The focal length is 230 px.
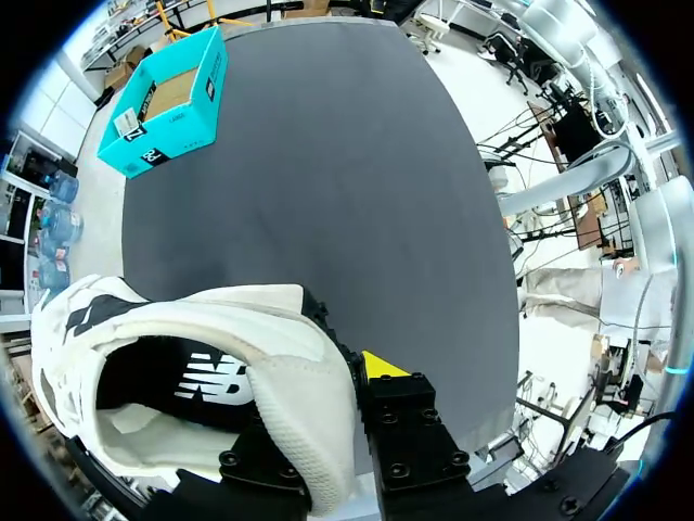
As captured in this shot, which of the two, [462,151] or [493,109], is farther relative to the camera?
[493,109]

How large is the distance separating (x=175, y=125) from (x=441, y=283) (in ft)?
2.153

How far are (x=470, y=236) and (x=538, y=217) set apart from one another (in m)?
1.639

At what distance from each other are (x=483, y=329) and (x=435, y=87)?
721mm

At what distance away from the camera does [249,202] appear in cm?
42.0

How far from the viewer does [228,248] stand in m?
0.407

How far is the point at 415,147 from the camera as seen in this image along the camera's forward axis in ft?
1.577

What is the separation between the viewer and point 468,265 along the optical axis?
0.476 metres

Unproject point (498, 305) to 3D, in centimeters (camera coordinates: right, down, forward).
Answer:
(38.9, 10.0, 48.4)

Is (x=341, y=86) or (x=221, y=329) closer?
(x=221, y=329)

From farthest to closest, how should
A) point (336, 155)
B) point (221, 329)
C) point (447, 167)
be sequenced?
point (447, 167) > point (336, 155) > point (221, 329)

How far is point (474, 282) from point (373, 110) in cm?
48.7

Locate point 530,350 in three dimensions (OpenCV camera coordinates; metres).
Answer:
(1.578, 0.713, 1.374)

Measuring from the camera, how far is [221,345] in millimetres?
68

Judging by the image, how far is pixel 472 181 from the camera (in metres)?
0.497

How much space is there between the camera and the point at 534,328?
1383 mm

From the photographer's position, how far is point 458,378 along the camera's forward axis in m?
0.456
